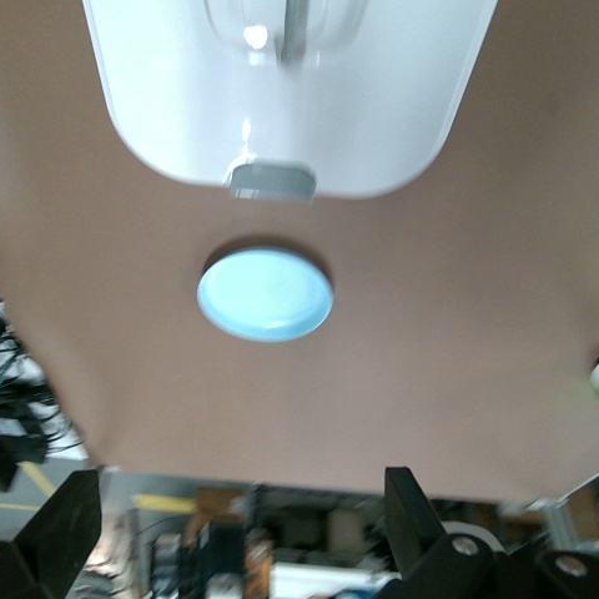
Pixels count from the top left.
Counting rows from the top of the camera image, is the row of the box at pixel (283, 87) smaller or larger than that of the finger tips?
smaller

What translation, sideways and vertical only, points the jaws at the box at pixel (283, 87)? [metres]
right 0.018 m / up 0.181 m

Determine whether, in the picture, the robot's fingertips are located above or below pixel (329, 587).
above

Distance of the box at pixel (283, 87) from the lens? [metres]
0.314 m

